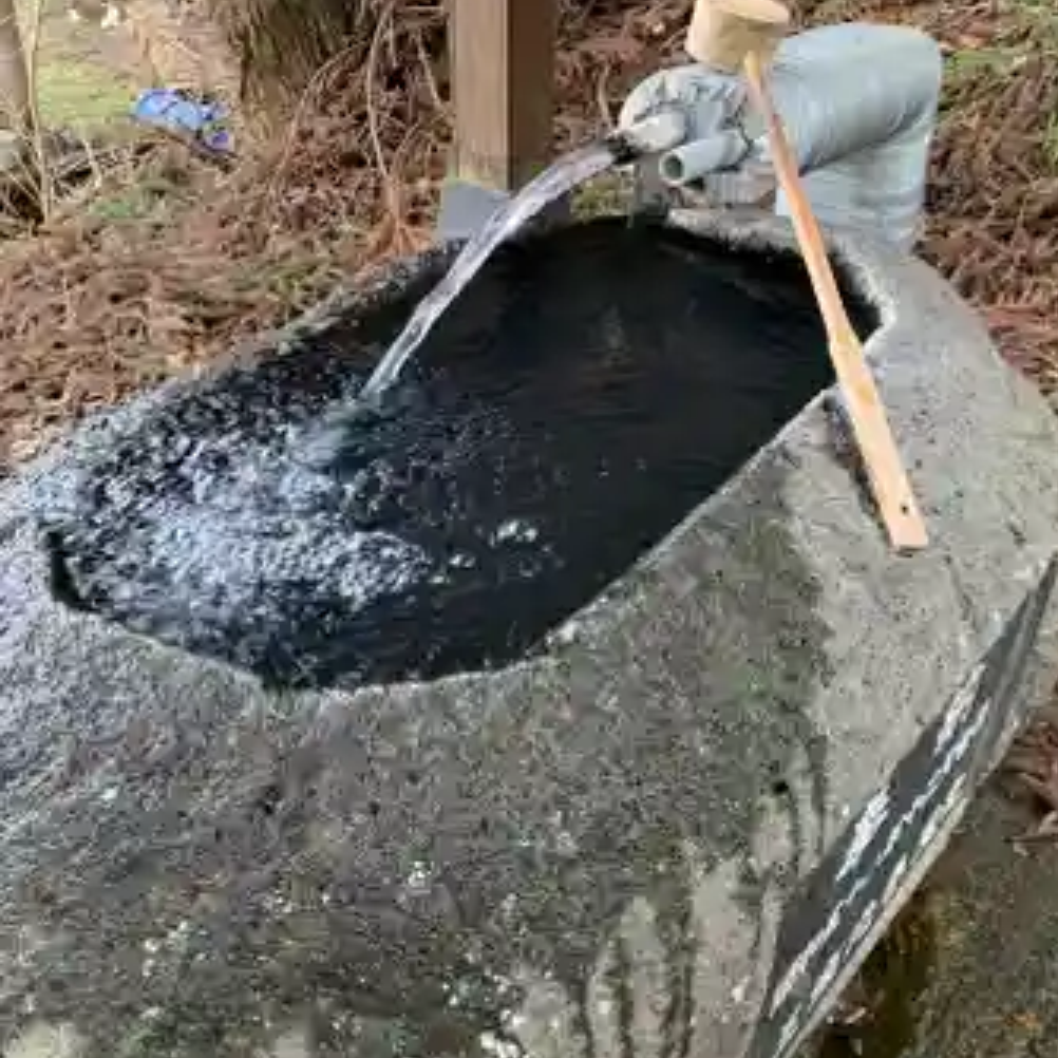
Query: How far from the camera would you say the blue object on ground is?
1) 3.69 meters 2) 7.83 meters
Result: 1
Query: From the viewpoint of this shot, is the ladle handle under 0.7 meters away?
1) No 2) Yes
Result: 1
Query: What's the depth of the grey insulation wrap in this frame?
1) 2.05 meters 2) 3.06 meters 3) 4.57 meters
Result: 1
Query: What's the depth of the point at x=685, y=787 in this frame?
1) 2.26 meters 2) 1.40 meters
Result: 2
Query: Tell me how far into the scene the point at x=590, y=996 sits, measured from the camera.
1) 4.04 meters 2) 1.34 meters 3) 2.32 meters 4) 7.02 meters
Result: 2
